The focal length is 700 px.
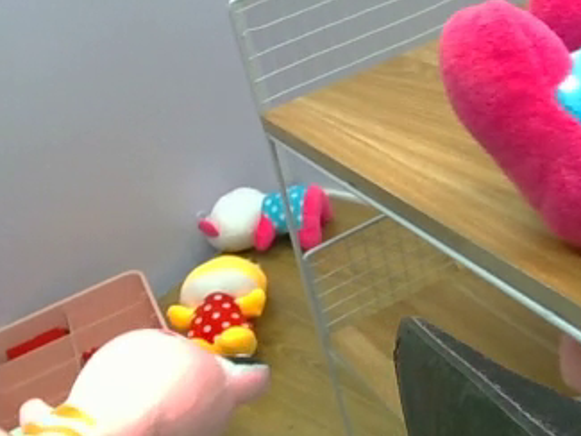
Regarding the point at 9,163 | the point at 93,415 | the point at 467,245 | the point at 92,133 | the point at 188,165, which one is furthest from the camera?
the point at 188,165

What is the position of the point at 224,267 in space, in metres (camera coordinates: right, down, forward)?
(-0.088, 0.064, 0.914)

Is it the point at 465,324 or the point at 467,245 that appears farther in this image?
the point at 465,324

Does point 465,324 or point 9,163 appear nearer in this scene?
point 465,324

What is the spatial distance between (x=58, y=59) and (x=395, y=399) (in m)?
0.70

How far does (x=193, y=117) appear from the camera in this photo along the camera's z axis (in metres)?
1.09

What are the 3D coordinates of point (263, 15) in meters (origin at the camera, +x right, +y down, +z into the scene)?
(-0.015, -0.110, 0.386)

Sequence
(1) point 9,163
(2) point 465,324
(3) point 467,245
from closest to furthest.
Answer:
(3) point 467,245, (2) point 465,324, (1) point 9,163

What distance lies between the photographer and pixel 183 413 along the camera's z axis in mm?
381

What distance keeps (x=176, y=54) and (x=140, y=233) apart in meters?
0.27

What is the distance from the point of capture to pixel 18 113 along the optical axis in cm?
89.0

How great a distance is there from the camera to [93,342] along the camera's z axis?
35.17 inches

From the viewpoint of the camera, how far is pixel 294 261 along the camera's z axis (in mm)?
1040

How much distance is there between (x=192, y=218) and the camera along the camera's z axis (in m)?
1.12

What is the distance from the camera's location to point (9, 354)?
0.91 metres

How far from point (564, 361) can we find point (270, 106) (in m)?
0.21

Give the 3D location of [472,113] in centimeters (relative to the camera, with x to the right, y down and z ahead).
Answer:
(5.7, -3.3, 23.0)

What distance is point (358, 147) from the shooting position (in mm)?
338

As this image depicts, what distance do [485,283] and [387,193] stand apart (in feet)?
0.73

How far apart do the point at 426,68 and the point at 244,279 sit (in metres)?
0.54

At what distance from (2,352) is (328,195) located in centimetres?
56.7

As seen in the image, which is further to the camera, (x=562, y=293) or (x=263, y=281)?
(x=263, y=281)

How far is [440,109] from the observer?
0.35 meters
